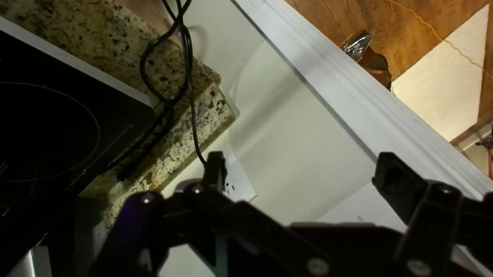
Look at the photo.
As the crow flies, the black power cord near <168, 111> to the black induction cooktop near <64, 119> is 7.4 in.
